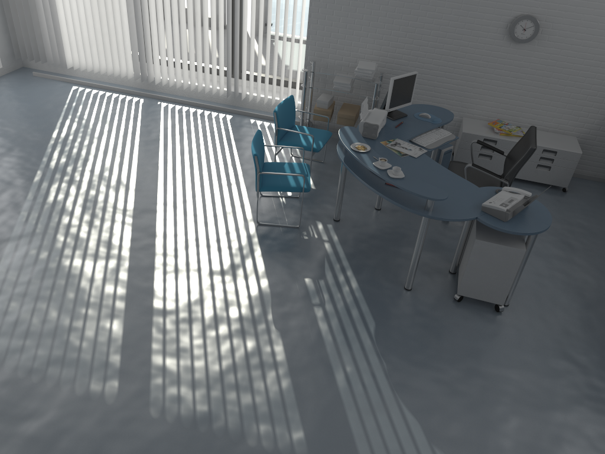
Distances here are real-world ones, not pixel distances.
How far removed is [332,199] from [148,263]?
193 centimetres

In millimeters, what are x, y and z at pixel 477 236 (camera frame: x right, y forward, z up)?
(1267, 3802, -71)

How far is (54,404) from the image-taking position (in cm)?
309

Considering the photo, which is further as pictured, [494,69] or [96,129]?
[96,129]

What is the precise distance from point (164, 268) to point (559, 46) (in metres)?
4.50

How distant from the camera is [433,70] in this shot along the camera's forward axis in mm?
5838

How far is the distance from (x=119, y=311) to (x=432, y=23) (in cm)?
428

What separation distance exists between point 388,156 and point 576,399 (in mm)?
2252

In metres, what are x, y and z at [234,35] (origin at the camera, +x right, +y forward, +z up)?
(-0.88, 6.76, 2.47)

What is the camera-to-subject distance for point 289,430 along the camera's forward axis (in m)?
3.07

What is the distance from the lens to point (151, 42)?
23.3ft

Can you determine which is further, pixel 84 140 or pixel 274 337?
pixel 84 140

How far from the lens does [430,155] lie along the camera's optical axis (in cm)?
550

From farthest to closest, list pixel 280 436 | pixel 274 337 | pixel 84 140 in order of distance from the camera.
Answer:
pixel 84 140
pixel 274 337
pixel 280 436

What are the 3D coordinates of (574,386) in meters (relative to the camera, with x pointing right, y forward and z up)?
(1.83, 3.51, -1.07)

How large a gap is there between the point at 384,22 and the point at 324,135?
1447 mm

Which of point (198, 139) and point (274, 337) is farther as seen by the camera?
point (198, 139)

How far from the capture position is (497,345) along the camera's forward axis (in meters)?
3.77

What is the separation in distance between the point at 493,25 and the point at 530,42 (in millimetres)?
425

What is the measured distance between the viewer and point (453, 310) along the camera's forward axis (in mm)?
4034

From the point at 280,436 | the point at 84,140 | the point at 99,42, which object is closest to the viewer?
the point at 280,436

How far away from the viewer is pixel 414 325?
386cm

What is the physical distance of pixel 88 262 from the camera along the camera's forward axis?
13.6ft
